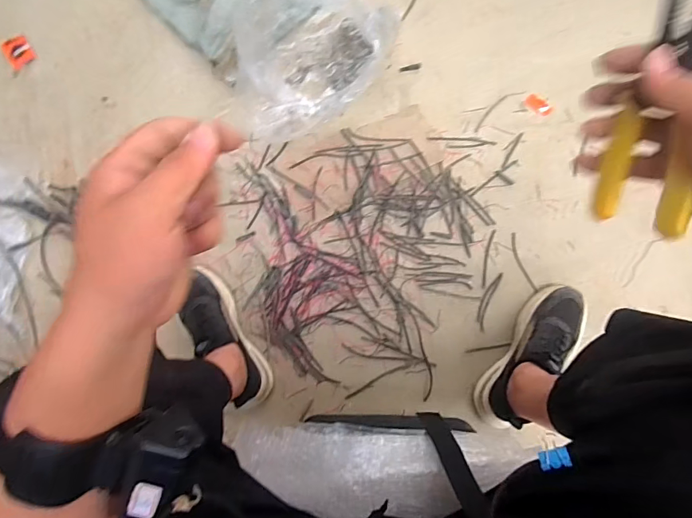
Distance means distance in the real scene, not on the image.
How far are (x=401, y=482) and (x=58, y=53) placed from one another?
0.966 metres

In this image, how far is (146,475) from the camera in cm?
22.0

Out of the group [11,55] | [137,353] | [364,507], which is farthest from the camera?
[11,55]

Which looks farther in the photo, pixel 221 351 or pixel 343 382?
pixel 343 382

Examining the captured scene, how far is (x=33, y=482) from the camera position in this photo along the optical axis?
20.8 cm

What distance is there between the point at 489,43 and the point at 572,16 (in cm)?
15.9

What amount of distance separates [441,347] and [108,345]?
2.102 feet

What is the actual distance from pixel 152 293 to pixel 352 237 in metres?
0.568

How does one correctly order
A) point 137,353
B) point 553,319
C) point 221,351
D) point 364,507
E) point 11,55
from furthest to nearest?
point 11,55, point 553,319, point 221,351, point 364,507, point 137,353

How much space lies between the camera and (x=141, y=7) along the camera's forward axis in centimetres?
78.5

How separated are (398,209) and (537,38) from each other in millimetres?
423

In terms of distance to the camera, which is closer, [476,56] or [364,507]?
[364,507]

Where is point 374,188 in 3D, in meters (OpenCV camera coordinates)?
(0.052, -0.132, 0.762)

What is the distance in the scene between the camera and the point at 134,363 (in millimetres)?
224

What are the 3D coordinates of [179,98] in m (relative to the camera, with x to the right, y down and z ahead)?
(-0.324, -0.311, 0.780)

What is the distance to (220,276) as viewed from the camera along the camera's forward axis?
74.8 cm

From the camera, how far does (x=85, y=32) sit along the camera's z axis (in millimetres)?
789

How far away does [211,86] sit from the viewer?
77.6 centimetres

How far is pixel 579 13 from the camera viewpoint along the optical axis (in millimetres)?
778

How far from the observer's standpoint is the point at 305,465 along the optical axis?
1.678 ft

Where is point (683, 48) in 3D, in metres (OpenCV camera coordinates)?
(0.208, -0.130, 0.257)

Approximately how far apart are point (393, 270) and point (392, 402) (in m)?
0.236

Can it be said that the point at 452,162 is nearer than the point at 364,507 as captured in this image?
No
